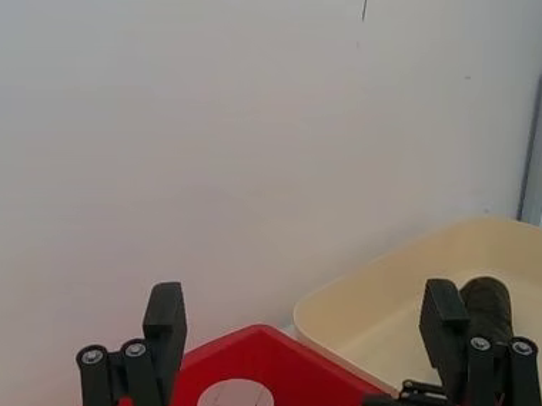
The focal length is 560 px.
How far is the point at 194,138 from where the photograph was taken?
48.0cm

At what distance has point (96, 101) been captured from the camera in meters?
0.415

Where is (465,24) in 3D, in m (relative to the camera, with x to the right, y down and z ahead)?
(0.242, -0.220, 0.703)

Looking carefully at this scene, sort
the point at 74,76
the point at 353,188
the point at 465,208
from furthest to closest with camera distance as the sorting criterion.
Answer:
the point at 465,208
the point at 353,188
the point at 74,76

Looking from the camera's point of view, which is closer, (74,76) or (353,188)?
(74,76)

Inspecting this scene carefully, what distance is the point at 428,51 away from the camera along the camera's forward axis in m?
0.666

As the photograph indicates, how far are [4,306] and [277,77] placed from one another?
0.974ft

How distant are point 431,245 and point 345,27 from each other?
0.296 metres

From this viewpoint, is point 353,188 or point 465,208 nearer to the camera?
point 353,188

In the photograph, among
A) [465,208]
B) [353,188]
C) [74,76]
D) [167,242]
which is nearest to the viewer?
[74,76]

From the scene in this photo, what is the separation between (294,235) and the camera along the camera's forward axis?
0.591 m

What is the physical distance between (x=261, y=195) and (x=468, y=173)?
392 mm

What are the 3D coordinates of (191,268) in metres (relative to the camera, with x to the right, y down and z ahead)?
(-0.071, 0.060, 0.510)

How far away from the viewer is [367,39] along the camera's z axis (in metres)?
0.590

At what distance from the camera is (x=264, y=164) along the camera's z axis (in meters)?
0.539

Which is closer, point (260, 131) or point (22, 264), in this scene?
point (22, 264)

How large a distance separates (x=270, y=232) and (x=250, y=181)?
63 millimetres

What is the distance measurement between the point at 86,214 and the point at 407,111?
401 mm

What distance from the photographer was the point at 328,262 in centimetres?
64.1

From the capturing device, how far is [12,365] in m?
0.413

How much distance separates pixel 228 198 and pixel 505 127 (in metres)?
0.523

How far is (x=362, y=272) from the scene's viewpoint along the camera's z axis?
2.027ft

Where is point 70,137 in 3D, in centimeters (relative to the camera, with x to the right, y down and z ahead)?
(-14.1, -4.6, 40.9)
